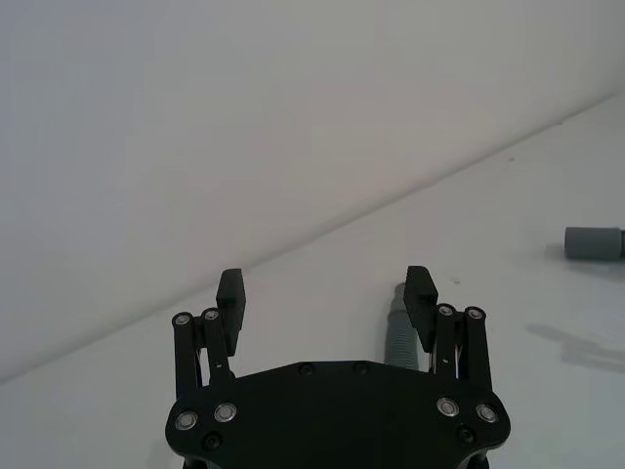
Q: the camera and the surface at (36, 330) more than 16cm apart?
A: Yes.
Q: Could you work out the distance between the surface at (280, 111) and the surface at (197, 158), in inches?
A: 3.4in.
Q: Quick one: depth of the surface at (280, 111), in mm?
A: 343mm.
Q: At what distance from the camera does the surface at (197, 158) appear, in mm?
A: 318mm.
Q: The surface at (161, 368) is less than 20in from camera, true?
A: Yes.
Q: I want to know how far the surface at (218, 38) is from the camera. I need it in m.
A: 0.287m.
